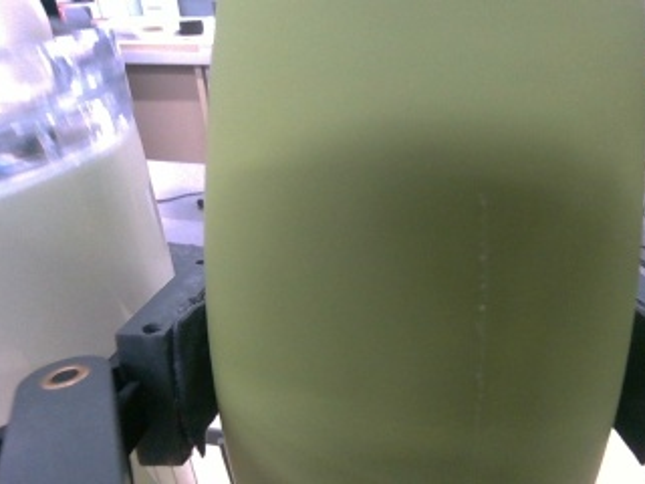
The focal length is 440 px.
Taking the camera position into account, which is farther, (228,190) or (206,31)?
(206,31)

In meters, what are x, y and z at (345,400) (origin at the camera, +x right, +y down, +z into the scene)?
(0.003, 0.022, 0.060)

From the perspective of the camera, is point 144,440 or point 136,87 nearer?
point 144,440

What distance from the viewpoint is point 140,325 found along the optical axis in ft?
0.24

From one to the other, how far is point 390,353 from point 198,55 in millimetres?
1602

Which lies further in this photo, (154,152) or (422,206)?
(154,152)

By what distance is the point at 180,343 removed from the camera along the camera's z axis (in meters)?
0.07

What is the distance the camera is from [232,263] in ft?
0.20

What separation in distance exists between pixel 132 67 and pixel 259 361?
1729 millimetres

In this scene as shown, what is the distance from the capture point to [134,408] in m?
0.07

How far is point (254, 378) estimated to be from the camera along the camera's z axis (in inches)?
2.56

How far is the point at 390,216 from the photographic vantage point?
5.1 cm

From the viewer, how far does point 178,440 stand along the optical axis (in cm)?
7.6

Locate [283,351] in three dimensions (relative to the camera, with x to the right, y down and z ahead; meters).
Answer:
(-0.005, 0.015, 0.061)

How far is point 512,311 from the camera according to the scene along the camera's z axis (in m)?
0.05

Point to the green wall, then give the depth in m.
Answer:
(428, 251), 0.051 m

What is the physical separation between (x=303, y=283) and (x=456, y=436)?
0.098 feet

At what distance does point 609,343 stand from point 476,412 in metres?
0.02
